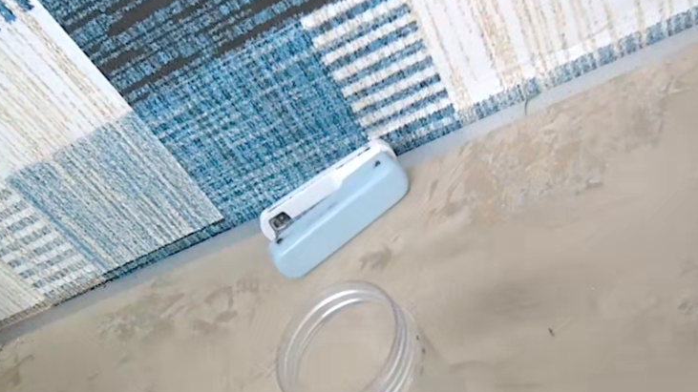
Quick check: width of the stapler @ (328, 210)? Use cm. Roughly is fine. Around 5 centimeters.
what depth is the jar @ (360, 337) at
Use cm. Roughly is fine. Around 24 centimeters.
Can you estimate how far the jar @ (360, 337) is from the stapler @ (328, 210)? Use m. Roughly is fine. Around 0.20 meters.
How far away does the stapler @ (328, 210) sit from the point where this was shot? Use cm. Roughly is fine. Around 44 centimeters.
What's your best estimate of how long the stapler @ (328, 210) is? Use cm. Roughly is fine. Around 10 centimeters.
